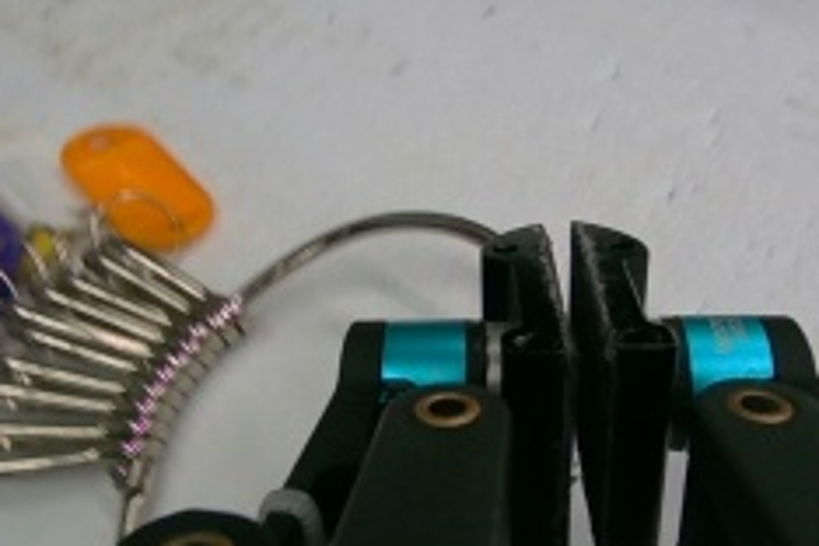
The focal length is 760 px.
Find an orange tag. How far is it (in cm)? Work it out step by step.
Location: (127, 176)
Edges: (105, 216), (166, 155)
Size in pixels = √((166 - 105)² + (216 - 155)²) = 86 px
Physical size ≈ 2.0 cm
Depth = focal length · physical size / size in pixels = 760 · 2.0 / 86 = 17.7 cm
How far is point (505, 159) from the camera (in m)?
0.179
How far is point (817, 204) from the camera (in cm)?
16.6
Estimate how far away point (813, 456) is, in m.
0.068
